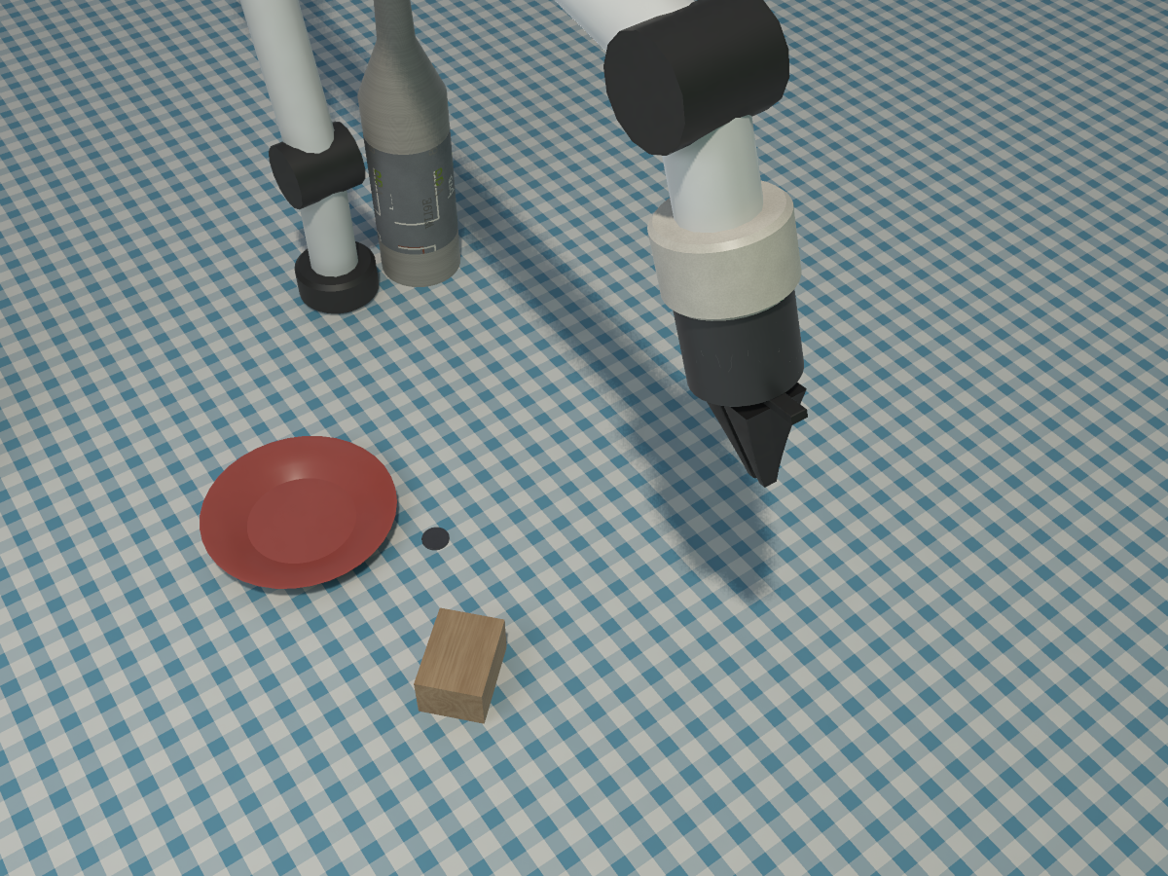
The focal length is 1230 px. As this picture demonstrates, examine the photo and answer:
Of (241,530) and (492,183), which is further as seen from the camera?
(492,183)

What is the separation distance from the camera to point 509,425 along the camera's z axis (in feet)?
3.443

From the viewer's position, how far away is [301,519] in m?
0.975

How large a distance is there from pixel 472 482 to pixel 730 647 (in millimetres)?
253

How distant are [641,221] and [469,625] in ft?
1.721

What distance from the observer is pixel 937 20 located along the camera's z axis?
1503 millimetres

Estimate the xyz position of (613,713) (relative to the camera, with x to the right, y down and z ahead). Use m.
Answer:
(0.021, 0.195, 0.868)

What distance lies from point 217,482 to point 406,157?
0.319 meters

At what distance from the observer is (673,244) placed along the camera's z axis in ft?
1.902

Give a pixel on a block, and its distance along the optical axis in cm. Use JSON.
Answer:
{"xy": [460, 666], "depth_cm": 84.9}

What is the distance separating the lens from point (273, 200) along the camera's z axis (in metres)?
1.253

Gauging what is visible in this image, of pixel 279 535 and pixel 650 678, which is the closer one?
pixel 650 678

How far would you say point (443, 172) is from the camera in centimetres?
108.9

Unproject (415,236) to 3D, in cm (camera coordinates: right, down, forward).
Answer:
(-15.4, -18.4, 112.1)

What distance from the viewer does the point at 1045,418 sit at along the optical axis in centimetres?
106.3

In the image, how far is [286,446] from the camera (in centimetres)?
100.9

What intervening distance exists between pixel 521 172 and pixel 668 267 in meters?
0.734
